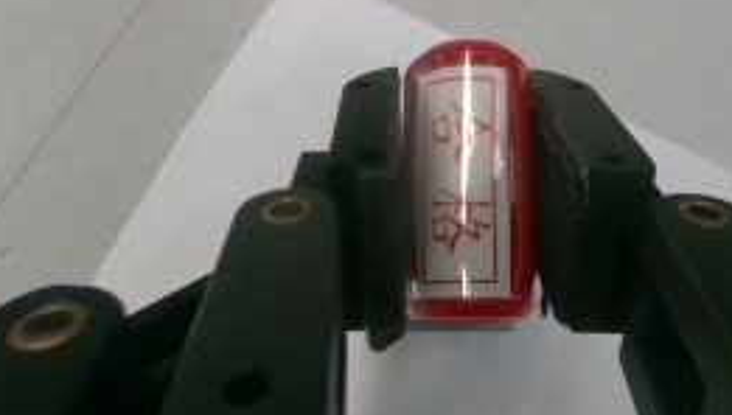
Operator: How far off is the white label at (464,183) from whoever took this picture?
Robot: about 10.0 cm
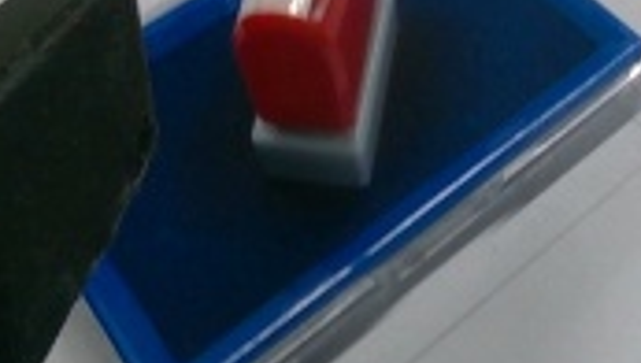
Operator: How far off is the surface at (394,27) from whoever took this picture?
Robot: about 18.9 cm
